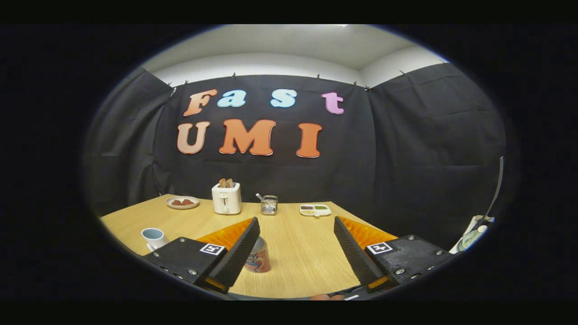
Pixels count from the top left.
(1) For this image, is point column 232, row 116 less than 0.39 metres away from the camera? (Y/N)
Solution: N
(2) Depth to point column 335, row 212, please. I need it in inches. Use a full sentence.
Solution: From the lens, point column 335, row 212 is about 29.1 inches away.
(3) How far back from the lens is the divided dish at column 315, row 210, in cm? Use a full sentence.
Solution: The estimated depth of the divided dish at column 315, row 210 from the camera is 75.8 centimetres.
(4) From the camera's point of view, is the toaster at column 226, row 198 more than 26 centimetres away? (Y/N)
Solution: Y
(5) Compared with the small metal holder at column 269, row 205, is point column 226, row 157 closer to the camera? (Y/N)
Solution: N
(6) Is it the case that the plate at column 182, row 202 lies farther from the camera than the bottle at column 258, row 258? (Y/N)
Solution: Y
